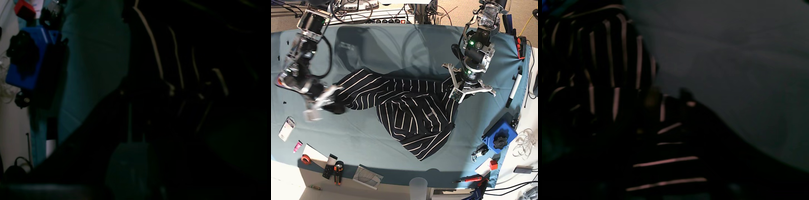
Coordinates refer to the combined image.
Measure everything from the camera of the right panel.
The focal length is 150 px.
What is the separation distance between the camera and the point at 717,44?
25.4cm

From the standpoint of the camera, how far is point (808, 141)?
186mm

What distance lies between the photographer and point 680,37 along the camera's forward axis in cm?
27.1

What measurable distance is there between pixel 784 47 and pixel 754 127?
5.23 inches

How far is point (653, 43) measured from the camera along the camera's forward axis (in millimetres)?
278

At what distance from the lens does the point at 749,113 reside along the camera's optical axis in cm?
20.8

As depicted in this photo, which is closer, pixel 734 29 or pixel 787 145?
pixel 787 145

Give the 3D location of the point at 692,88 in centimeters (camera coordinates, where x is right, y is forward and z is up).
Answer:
(2.6, 23.4, 1.8)

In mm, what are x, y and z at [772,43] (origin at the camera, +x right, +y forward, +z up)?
(147, 239, 87)

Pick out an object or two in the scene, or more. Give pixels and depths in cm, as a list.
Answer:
- table (740, 55): 24.0 cm

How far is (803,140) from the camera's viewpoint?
188mm

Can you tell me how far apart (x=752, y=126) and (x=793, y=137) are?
47mm

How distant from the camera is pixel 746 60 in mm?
236

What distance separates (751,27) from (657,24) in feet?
0.544

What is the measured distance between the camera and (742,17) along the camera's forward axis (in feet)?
0.865

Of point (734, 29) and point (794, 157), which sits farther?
point (734, 29)

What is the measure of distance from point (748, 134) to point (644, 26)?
260 mm
